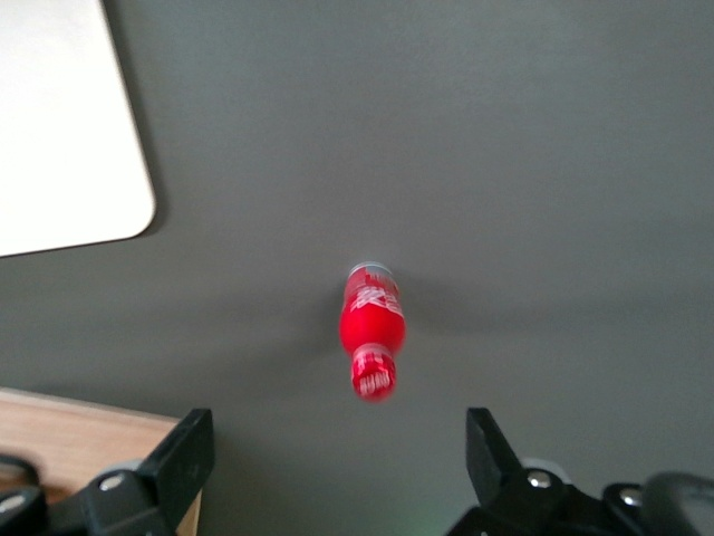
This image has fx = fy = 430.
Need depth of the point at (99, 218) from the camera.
Approx. 41.0 centimeters.
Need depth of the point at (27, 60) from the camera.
Approx. 37.6 centimeters.
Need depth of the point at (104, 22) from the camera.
Approx. 36.9 centimeters.
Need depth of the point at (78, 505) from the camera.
Approx. 9.4 centimeters.
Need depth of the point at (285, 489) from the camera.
Approx. 48.7 centimeters.
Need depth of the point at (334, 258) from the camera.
Approx. 42.2 centimeters.
